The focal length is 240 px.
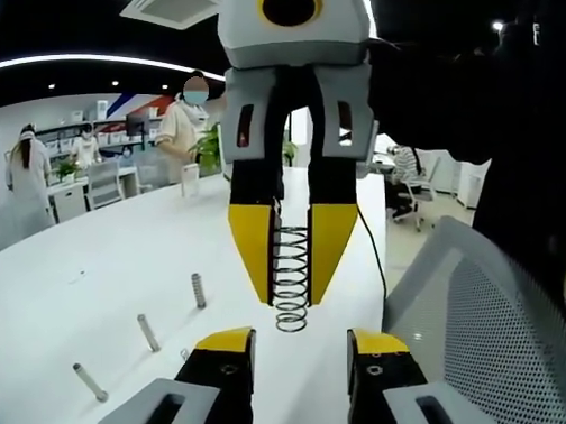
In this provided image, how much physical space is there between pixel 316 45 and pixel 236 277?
39.1 centimetres

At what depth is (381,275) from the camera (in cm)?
40.1

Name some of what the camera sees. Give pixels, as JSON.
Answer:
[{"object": "hanging spring", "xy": [291, 268]}, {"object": "grey mesh chair", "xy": [502, 323]}]

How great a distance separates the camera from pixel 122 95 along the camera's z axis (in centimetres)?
427.4

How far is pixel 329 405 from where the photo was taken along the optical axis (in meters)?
0.17

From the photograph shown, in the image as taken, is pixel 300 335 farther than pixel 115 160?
No

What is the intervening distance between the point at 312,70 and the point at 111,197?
3184 mm

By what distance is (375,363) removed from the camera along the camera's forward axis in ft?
0.22

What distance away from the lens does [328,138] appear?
10.8 cm

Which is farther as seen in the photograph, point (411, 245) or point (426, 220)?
point (426, 220)

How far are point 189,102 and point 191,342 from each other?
5.632ft

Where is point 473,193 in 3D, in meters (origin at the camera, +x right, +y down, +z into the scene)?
(3.482, -0.387, 3.343)

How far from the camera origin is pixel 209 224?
68.9 centimetres

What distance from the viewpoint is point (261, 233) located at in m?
0.10

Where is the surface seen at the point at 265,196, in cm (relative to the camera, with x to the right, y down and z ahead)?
(-0.8, -0.7, 10.7)

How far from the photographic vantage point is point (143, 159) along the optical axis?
282.4 centimetres

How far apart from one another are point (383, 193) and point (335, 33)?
1135 mm

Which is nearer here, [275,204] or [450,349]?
[275,204]
